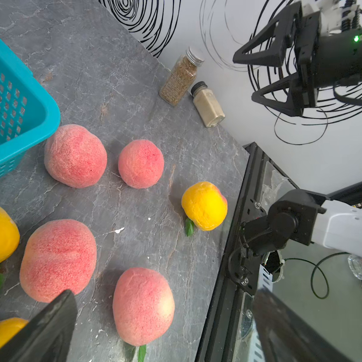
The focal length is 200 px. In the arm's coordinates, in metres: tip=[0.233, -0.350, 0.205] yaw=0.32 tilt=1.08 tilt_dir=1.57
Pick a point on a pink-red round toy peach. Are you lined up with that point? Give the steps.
Pink-red round toy peach: pixel (58, 260)
Going straight down, the gripper lands at: (81, 305)
Gap right in the image ≈ -0.041 m
Gap up in the image ≈ 0.033 m
Image right, in the arm's axes = (cos(yaw), sin(yaw)) = (cos(0.32), sin(0.32)) = (0.949, 0.315)
Image up, in the arm's axes = (-sin(yaw), cos(yaw)) = (-0.315, 0.949)
Move = gap right · image right + gap up · image up = -0.041 · (0.949, 0.315) + 0.033 · (-0.315, 0.949) = (-0.049, 0.018) m
New position = tip + move = (0.233, -0.350) + (-0.049, 0.018) = (0.184, -0.332) m
Distance to move = √((-0.049)² + 0.018²) = 0.052 m
Lined up (within 0.02 m)? 0.052 ≥ 0.02, so no
